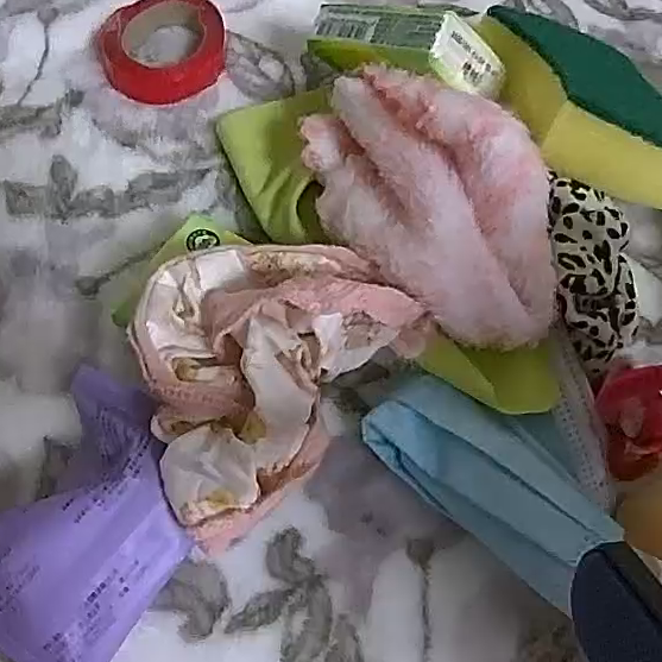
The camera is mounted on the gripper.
What is the camera-frame offset (left/right, up/down, forward/back) of the purple packet seen at (x=61, y=575) relative to the pink floral cloth seen at (x=239, y=334)?
(A) 5.1 cm left; 6.9 cm down; 0.2 cm forward
(B) 5.1 cm right; 6.9 cm up; 0.2 cm forward
(C) 5.1 cm left; 6.9 cm up; 0.2 cm forward
(D) 5.1 cm right; 6.9 cm down; 0.2 cm forward
(A) 5.1 cm left; 6.9 cm down; 0.2 cm forward

Move the red tape roll, not the camera: which way, horizontally, gets it centred in the image?
(A) right
(B) left
(A) right

With the purple packet as the fixed target, is the red tape roll moved down or up in the image?
(A) up
(B) down
(B) down

Is the pink floral cloth seen at (x=239, y=334) less than 3 cm wide?
(A) Yes
(B) No
(B) No

compared to the purple packet, is the red tape roll closer to or farther from the camera?
(A) closer
(B) farther
(B) farther

